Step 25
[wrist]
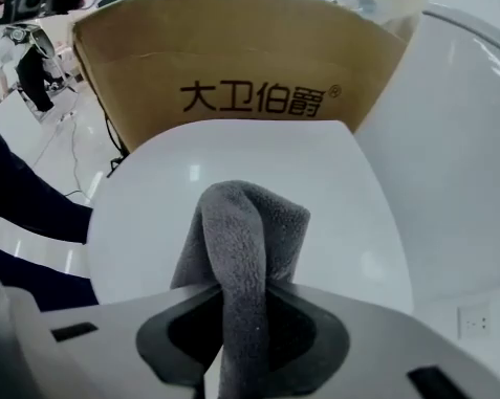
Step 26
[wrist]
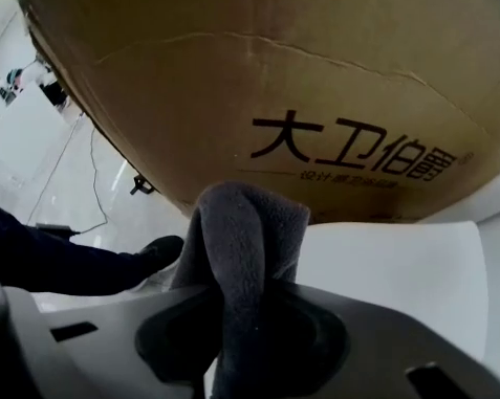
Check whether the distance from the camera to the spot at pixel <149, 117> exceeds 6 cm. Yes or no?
yes
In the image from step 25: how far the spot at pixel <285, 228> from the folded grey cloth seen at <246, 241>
2.9 cm
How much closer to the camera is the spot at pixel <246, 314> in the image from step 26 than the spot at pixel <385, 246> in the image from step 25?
8.6 cm
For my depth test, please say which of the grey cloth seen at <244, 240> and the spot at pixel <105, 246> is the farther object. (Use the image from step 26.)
the spot at pixel <105, 246>
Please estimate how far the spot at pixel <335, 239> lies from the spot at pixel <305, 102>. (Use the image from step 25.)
33.4 cm
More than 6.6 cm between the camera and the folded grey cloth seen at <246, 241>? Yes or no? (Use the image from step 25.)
yes
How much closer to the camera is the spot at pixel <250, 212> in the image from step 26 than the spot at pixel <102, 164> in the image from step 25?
57.6 cm
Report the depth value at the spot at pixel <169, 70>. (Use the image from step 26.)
11.2 cm
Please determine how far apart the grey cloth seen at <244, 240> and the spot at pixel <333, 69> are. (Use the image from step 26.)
15.4 cm
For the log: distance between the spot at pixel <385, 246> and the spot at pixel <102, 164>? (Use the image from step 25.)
115.2 cm
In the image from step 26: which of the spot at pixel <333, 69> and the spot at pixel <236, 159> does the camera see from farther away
the spot at pixel <236, 159>
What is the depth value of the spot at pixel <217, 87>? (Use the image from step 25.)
30.4 cm
